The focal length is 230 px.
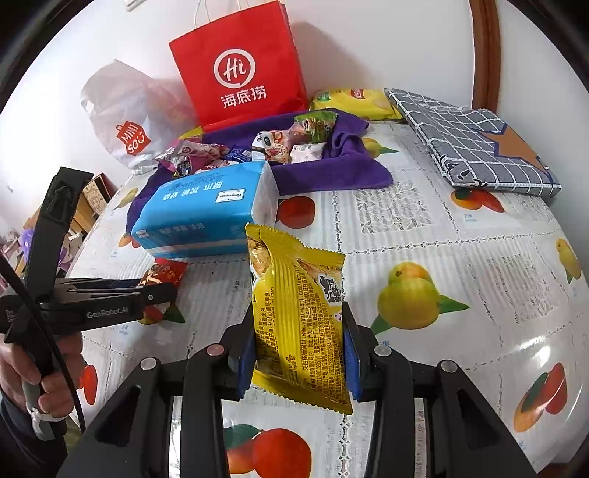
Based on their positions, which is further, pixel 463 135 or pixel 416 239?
pixel 463 135

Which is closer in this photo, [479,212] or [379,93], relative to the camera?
[479,212]

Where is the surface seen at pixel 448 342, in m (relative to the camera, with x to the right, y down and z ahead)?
(0.110, 0.068, 0.131)

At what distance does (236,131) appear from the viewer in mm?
396

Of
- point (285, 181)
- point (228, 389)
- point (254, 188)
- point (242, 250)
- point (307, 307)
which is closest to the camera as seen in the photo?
point (228, 389)

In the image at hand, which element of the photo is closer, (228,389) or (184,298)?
(228,389)

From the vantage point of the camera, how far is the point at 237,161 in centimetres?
32.2

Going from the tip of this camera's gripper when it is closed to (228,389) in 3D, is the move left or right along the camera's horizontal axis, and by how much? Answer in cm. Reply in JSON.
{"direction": "left", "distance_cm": 2.5}

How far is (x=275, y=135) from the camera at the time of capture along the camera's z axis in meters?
0.292

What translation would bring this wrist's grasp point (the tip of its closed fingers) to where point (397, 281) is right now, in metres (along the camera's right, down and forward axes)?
(0.080, -0.011, 0.046)

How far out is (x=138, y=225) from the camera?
0.204m

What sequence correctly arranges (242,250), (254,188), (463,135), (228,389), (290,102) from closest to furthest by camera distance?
1. (228,389)
2. (254,188)
3. (242,250)
4. (463,135)
5. (290,102)

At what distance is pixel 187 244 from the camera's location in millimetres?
214

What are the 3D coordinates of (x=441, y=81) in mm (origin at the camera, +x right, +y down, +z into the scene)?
(352, -418, 358)

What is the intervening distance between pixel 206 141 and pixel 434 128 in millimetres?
427

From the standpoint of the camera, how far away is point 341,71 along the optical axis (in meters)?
0.394

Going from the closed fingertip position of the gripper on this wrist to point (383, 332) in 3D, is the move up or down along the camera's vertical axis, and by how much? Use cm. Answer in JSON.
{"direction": "down", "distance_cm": 2.3}

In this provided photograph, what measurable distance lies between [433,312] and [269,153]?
0.264 m

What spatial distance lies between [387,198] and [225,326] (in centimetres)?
21.1

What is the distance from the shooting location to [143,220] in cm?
20.6

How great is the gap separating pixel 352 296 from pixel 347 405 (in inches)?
3.99

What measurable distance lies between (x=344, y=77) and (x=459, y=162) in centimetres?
35.7

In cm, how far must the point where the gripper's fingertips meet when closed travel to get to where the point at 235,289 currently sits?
9.3

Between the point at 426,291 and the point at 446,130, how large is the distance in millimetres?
300

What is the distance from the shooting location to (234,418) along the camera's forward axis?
12.7 centimetres

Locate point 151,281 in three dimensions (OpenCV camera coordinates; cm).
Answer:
(-14.8, 3.2, 19.1)

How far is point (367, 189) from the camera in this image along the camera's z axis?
0.826 feet
